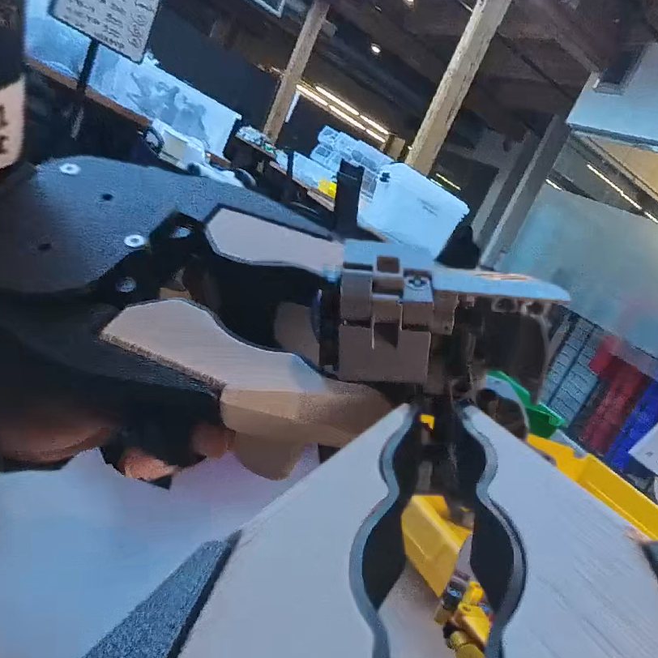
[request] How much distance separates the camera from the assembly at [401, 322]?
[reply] 17.4 centimetres
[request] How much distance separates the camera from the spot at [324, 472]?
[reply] 10.9 centimetres
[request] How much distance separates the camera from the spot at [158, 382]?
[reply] 19.4 centimetres
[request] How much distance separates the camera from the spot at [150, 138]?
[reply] 272.4 centimetres
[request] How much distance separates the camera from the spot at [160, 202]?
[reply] 24.7 centimetres
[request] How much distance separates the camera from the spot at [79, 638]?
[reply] 29.7 centimetres
